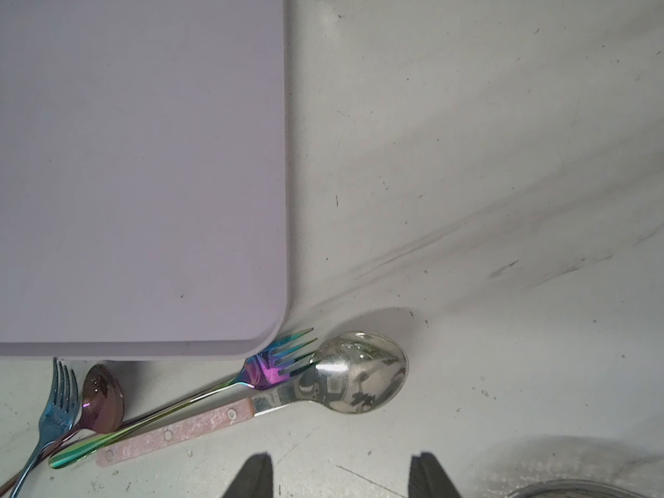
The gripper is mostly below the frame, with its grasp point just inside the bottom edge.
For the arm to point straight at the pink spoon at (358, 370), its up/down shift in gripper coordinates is 3.8 cm down.
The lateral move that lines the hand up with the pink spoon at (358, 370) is 0.6 cm right.
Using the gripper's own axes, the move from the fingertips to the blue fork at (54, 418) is 19.6 cm left, 10.8 cm down and 11.2 cm forward.
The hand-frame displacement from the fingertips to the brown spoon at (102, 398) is 15.4 cm left, 8.5 cm down and 10.7 cm forward.
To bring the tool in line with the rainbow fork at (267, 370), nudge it left.
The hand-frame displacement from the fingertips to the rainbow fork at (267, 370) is 4.7 cm left, 6.1 cm down and 10.5 cm forward.
